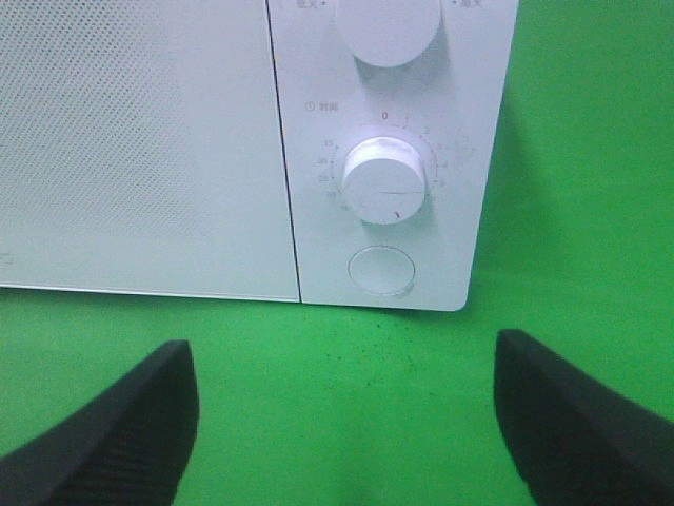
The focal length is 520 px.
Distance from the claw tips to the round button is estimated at 167 millimeters.
